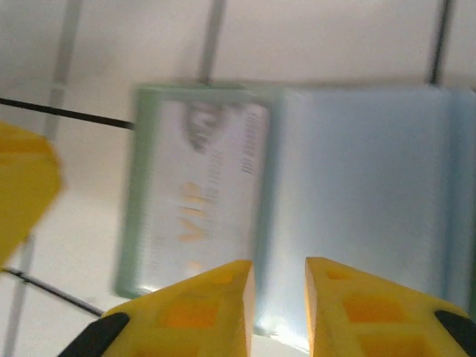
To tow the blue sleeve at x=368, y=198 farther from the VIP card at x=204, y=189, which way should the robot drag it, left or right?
right
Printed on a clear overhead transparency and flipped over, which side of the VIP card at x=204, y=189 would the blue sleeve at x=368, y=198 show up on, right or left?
left
